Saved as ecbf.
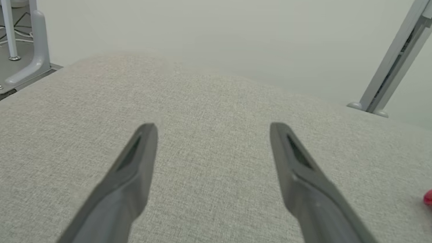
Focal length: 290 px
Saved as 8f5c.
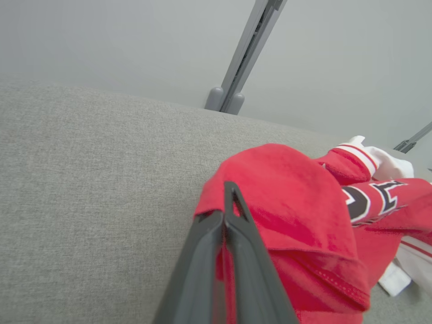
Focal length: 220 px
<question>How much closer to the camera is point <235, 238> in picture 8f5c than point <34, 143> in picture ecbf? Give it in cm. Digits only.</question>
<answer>17.9</answer>
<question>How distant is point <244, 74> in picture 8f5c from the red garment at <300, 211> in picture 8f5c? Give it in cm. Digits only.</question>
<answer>55.8</answer>
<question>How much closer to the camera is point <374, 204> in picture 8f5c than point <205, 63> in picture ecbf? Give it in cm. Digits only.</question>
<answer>63.2</answer>
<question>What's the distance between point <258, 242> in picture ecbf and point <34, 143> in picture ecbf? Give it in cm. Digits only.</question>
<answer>20.4</answer>
